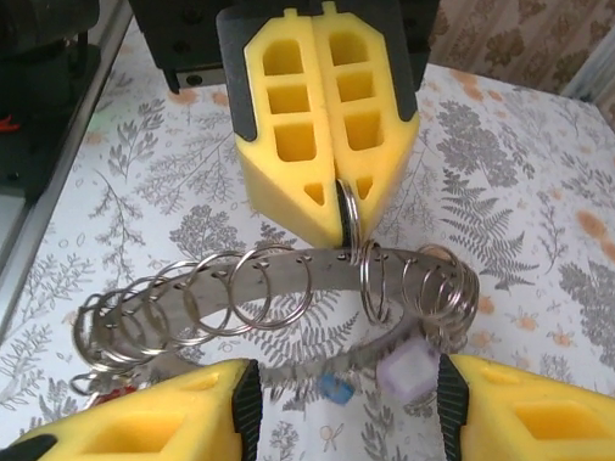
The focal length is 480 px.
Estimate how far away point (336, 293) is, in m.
0.386
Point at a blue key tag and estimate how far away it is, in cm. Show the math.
Pixel: (339, 386)
Edges: (319, 380), (350, 398)
Size in pixels = sqrt((350 - 319)**2 + (398 - 380)**2) = 36 px
Real size ~ 2.5 cm
Distance from the camera = focal length * real size / size in pixels = 480 * 2.5 / 36 = 33.3 cm
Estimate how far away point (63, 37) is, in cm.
34.4
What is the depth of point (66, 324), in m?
0.307
